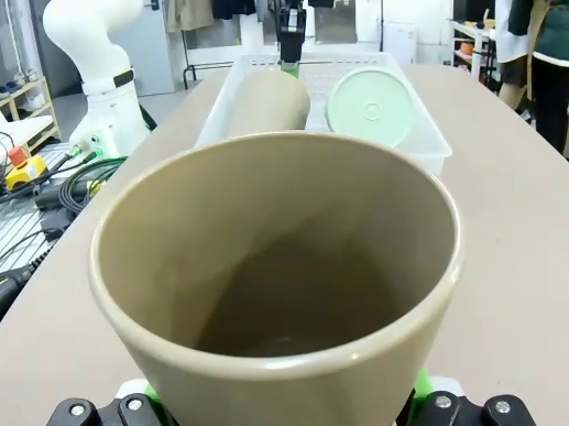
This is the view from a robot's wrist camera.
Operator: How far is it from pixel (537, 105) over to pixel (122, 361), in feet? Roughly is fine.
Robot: About 6 ft
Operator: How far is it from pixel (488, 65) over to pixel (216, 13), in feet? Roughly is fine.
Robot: About 8 ft
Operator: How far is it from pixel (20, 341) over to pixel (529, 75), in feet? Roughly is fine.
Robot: About 6 ft
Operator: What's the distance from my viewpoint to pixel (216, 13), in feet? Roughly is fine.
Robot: About 12 ft
